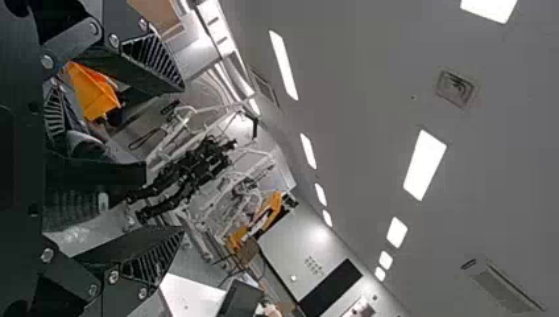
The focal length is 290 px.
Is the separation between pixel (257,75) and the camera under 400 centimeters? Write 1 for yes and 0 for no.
0

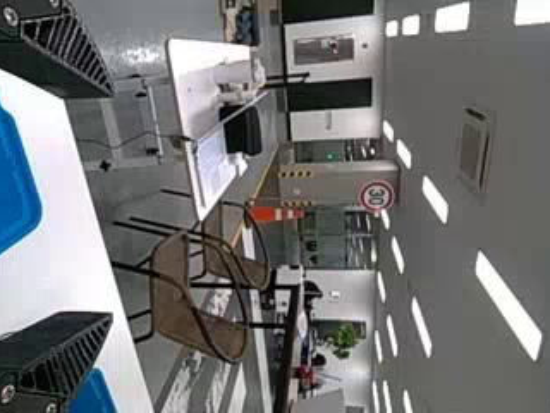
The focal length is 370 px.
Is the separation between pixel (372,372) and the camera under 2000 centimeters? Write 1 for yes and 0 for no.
1

